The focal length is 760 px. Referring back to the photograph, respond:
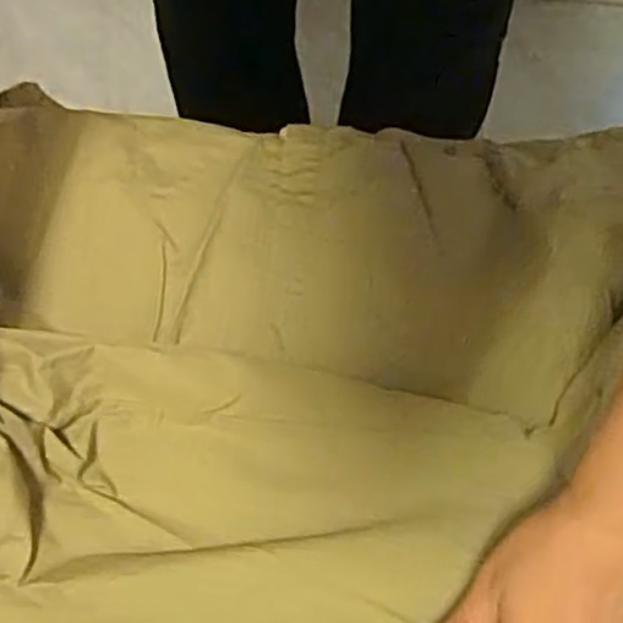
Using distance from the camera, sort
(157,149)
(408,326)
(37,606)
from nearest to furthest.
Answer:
(37,606) → (408,326) → (157,149)

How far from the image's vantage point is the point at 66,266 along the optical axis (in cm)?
49.8

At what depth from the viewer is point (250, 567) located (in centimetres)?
42.1

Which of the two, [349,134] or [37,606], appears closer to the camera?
[37,606]

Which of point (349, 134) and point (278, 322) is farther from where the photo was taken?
point (349, 134)

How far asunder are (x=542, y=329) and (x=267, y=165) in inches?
8.45

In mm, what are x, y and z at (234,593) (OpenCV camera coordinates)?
(-45, 162, 415)

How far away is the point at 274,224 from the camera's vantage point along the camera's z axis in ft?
1.70

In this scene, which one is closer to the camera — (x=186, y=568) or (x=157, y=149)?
(x=186, y=568)

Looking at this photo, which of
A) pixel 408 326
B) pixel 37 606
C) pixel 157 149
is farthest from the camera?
pixel 157 149

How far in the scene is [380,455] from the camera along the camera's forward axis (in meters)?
0.45

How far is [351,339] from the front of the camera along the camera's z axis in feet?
1.60

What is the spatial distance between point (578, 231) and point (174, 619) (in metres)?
0.34

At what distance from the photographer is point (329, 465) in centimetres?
44.6

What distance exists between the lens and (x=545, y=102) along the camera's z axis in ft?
4.39

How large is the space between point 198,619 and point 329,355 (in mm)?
181

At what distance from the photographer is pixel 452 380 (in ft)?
1.55

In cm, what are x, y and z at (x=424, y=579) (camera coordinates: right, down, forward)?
(6.2, 15.0, 41.0)

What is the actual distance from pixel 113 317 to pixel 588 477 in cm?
29.9

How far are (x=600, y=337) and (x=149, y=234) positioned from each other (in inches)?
11.52

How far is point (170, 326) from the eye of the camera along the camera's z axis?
0.49m

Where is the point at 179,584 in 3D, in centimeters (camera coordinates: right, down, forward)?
(-7.7, 15.9, 41.7)

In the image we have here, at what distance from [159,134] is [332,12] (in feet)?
0.78
